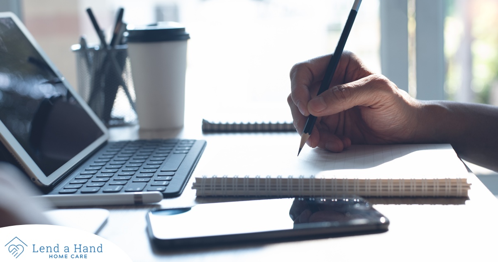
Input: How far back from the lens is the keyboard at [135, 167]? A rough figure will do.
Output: ~579 millimetres.
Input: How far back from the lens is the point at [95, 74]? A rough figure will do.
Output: ~792 millimetres.
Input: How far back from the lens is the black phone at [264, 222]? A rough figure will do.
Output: ~452 millimetres.
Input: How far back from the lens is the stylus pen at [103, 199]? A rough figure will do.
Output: ~505 millimetres.
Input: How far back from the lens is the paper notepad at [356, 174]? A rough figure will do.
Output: ~513 millimetres.
